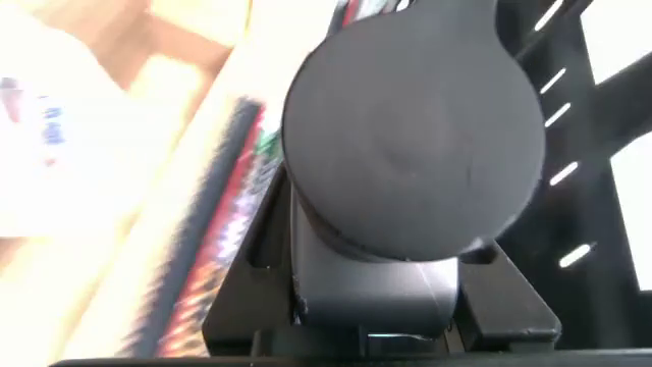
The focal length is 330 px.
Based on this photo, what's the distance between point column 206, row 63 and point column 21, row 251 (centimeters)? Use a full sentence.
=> The distance from point column 206, row 63 to point column 21, row 251 is 60.7 centimeters.
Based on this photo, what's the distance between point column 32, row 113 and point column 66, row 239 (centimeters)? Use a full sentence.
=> The distance from point column 32, row 113 to point column 66, row 239 is 27.9 centimeters.
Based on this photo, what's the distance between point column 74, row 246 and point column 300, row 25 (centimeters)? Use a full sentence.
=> The distance from point column 74, row 246 to point column 300, row 25 is 94.2 centimeters.
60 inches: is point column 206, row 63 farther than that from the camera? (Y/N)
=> N
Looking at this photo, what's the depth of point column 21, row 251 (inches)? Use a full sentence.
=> From where the picture was taken, point column 21, row 251 is about 25.2 inches away.
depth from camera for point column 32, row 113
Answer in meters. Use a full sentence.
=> The depth of point column 32, row 113 is 0.517 meters.
